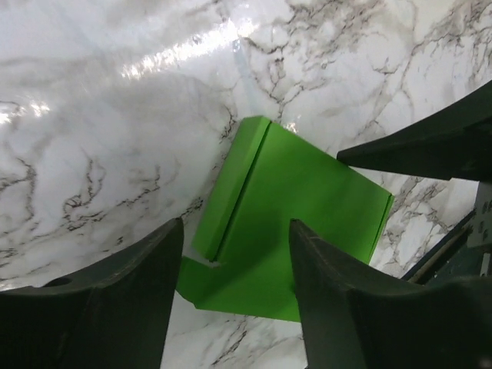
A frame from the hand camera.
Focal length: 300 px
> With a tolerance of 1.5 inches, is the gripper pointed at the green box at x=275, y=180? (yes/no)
Yes.
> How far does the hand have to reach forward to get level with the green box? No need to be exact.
About 1 inch.
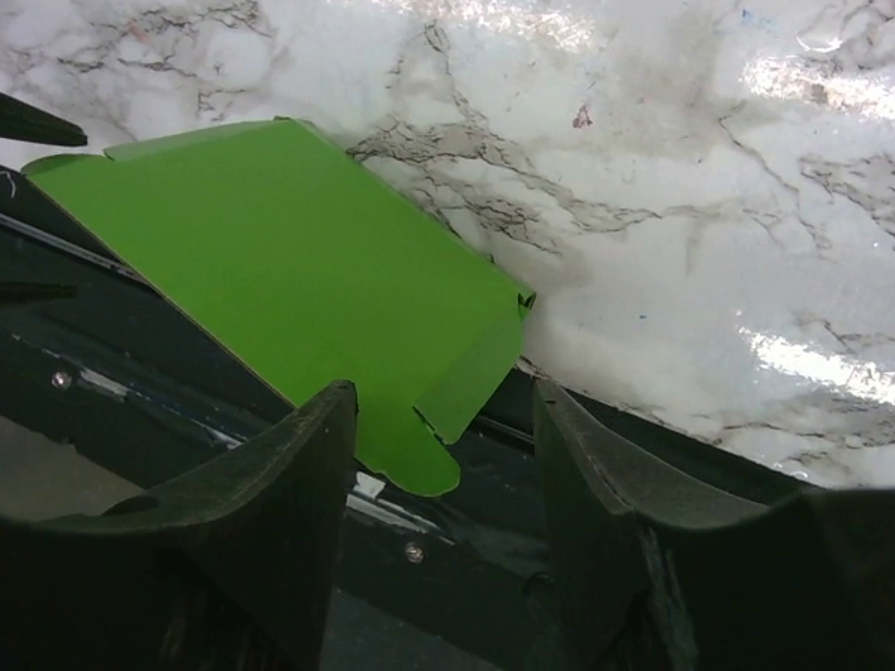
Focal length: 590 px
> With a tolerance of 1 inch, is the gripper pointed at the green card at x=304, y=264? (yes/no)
No.
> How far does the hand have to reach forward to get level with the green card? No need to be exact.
About 2 inches.
